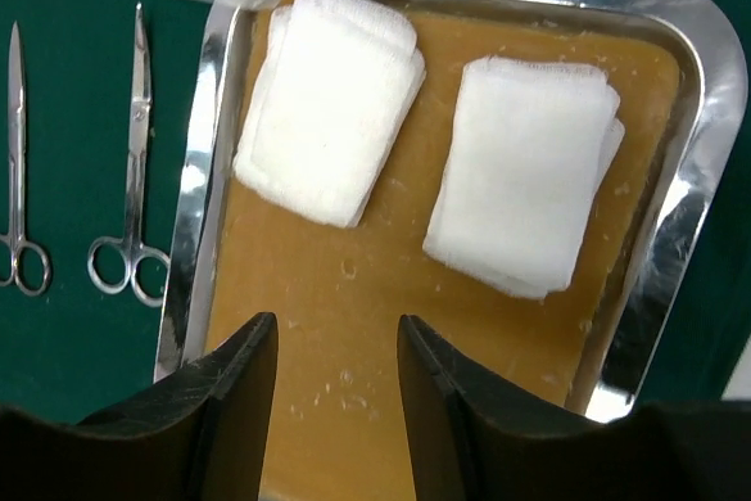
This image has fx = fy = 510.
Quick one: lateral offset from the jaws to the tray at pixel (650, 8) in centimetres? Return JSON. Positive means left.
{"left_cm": -9.7}
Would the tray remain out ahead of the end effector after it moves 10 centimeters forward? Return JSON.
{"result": false}
